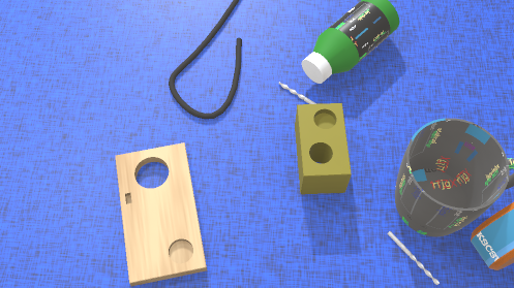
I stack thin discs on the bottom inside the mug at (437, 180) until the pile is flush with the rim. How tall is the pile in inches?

3

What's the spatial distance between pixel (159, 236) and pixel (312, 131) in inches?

7

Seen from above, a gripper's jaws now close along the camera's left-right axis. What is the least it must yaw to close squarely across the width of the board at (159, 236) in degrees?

13

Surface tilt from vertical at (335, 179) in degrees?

2

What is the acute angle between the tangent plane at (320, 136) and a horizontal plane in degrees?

1

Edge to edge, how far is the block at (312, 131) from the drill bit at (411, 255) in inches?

2

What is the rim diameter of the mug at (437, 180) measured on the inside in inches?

3

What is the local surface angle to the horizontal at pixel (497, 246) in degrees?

64

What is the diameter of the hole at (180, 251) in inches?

1

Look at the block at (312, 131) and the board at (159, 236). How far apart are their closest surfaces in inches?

4

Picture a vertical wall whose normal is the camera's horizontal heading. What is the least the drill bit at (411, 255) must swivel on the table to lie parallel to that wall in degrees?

50

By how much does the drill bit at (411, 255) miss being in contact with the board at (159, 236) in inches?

7

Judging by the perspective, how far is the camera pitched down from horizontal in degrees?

64

